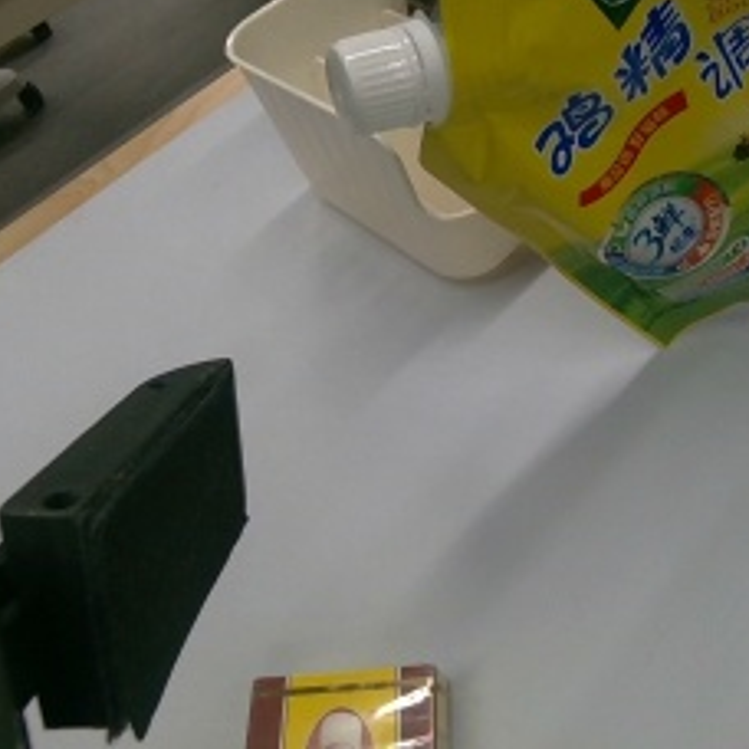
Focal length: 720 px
If a hand at the photo's centre reaches for the pouch @ 740,110, does it go left or right?
right
If a robot that mixes up left and right were told to grab the one on the right in this view, which of the white cap @ 389,73 or the pouch @ 740,110 would it grab?
the white cap
